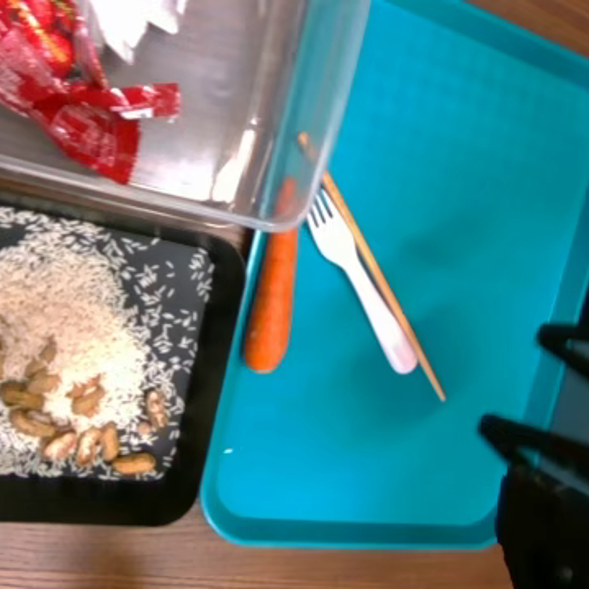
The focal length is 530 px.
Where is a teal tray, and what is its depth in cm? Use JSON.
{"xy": [352, 465], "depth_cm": 41.7}
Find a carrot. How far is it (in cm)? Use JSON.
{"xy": [272, 300], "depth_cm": 35.1}
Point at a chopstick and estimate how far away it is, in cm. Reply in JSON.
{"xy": [334, 190], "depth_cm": 37.0}
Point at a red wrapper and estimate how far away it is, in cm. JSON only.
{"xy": [18, 41], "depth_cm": 26.7}
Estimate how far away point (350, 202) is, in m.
0.381
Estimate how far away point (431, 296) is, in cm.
41.5
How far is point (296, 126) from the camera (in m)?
0.320
